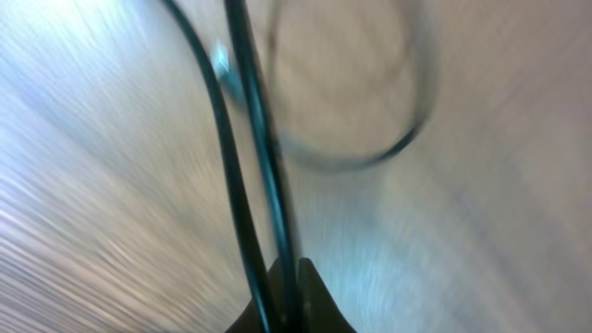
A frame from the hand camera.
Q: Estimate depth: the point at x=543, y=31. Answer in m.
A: 0.156 m or so.
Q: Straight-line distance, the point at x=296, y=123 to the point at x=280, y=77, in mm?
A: About 20 mm apart.
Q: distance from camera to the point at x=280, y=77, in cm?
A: Around 12.5 cm.
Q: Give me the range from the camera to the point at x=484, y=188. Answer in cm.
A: The camera is 16.8 cm from the point at x=484, y=188.
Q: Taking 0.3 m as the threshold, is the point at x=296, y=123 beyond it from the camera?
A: No
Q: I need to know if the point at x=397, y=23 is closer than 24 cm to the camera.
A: Yes
